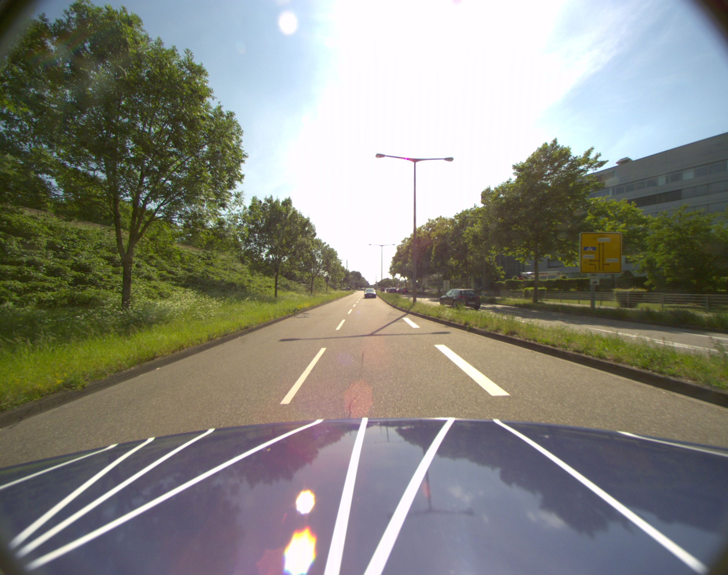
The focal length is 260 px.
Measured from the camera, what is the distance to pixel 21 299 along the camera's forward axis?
29.5 feet

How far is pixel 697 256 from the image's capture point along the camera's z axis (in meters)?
21.5

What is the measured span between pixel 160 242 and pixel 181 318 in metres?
3.34

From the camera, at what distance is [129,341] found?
645 cm

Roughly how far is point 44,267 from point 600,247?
2900 centimetres

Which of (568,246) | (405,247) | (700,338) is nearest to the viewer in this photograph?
(700,338)

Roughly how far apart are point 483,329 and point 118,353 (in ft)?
30.5

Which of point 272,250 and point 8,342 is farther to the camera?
point 272,250

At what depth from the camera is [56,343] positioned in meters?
6.13

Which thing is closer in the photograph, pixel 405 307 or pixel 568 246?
pixel 405 307

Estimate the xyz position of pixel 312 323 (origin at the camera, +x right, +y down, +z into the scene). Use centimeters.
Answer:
(-257, 158, 1241)

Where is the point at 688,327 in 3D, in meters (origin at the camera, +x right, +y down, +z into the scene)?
(13.04, 1.50, 10.33)

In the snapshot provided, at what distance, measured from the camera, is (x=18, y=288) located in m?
9.52

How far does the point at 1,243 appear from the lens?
9742mm

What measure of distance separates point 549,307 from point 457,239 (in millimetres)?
18784

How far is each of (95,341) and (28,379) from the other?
3.60m

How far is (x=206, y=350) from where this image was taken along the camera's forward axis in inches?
263

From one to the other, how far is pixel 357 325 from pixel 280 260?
15.6 metres

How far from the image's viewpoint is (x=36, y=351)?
16.9 feet

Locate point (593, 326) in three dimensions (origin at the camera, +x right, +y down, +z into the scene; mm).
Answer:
(9917, 1588, 11116)

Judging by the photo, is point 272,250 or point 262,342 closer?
point 262,342

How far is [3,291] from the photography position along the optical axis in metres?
8.70

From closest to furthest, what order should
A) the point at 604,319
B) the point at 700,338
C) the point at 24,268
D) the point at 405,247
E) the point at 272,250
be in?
the point at 700,338 → the point at 24,268 → the point at 604,319 → the point at 272,250 → the point at 405,247
